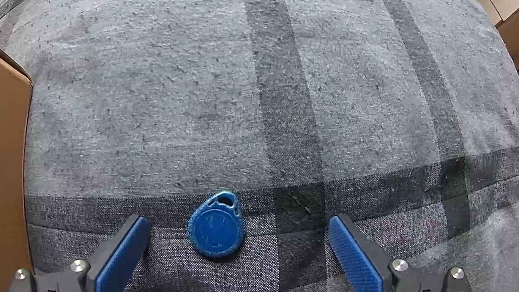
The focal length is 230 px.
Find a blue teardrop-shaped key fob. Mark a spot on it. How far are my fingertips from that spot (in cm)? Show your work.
Where the fingertips would meet: at (241, 215), depth ≈ 12.9 cm
Blue teardrop-shaped key fob: at (216, 231), depth ≈ 10.5 cm
Forward = object depth − fingertip depth = 10.5 − 12.9 = -2.4 cm
Right of the fingertips ≈ -1.2 cm
Down from the fingertips ≈ 0.1 cm
Total distance = √(forward² + right² + down²) = √((-2.4)² + (-1.2)² + 0.1²) = 2.7 cm
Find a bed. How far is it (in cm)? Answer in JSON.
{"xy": [207, 76], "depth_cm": 12.3}
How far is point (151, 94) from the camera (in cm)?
12.2
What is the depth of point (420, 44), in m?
0.127
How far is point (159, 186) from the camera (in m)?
0.113
